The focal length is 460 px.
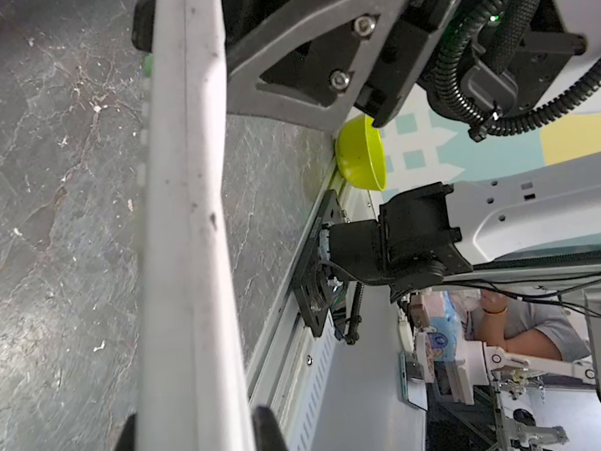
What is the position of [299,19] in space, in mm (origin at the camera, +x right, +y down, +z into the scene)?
(-1, -61, 143)

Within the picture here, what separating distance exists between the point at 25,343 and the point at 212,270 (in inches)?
5.97

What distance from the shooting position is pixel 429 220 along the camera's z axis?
19.45 inches

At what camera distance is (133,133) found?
26.0 cm

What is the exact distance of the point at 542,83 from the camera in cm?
29.2

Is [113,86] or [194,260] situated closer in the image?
[194,260]

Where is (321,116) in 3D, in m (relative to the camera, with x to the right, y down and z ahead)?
(0.007, -0.040, 0.183)

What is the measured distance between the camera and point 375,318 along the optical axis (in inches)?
29.61

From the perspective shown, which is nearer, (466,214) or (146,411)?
(146,411)

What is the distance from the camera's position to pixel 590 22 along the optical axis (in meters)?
0.289

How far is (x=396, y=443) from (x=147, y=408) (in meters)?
0.772

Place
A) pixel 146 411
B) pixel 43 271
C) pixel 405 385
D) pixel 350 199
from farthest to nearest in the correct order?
pixel 405 385, pixel 350 199, pixel 43 271, pixel 146 411

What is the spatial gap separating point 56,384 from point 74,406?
15 millimetres

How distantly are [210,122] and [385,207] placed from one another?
0.454 meters

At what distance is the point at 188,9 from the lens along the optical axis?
0.355 feet

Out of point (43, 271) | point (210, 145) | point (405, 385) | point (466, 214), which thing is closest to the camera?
point (210, 145)

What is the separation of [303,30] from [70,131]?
0.441ft

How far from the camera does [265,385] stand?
391mm

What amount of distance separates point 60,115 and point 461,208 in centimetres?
38.6

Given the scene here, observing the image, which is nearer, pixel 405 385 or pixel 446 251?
pixel 446 251

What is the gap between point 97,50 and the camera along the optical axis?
23.6 cm

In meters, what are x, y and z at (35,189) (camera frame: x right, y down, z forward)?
(-0.121, -0.015, 0.188)

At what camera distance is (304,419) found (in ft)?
1.470
